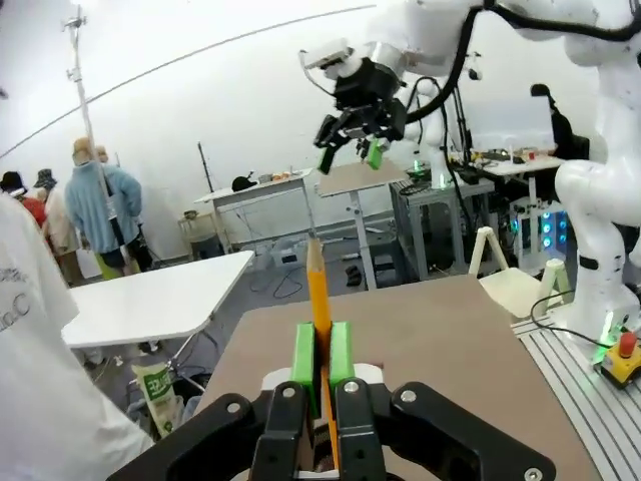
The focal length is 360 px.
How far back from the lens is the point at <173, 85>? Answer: It's roughly 388.1cm from the lens.
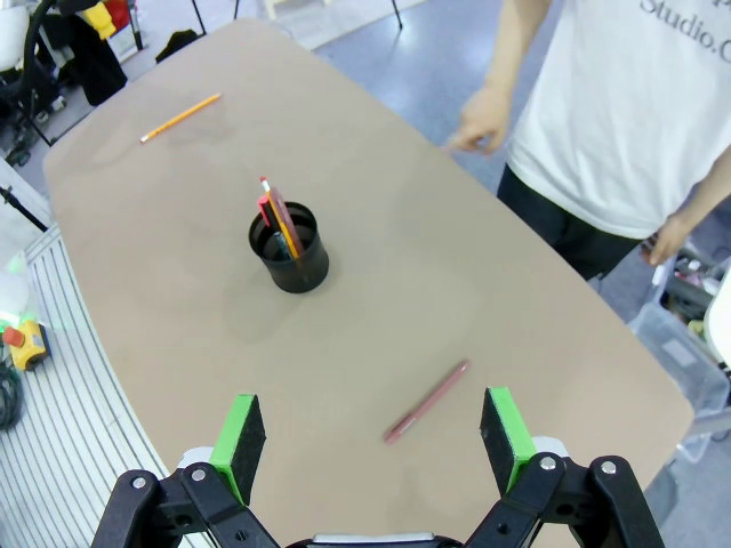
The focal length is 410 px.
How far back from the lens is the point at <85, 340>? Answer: It's roughly 68.2cm from the lens.
